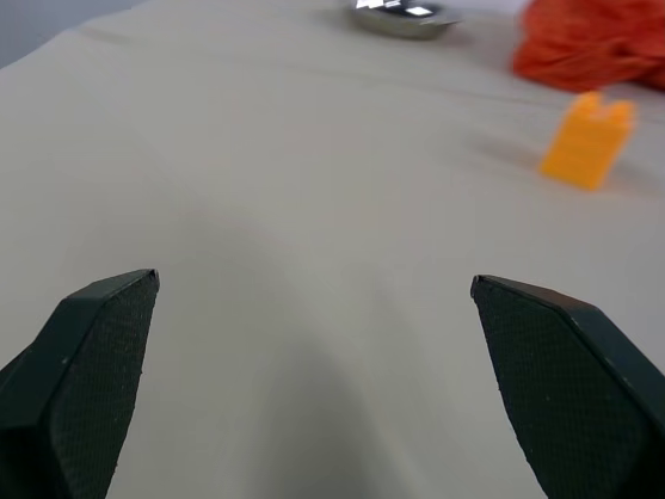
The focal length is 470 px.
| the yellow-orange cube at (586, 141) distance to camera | 25.2cm |
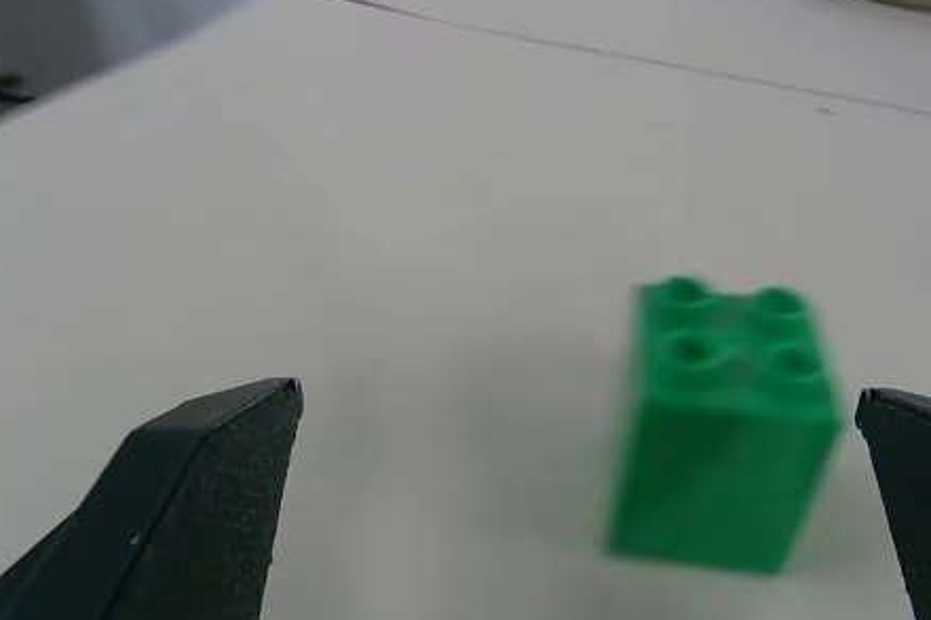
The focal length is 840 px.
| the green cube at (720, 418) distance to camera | 12.7cm |
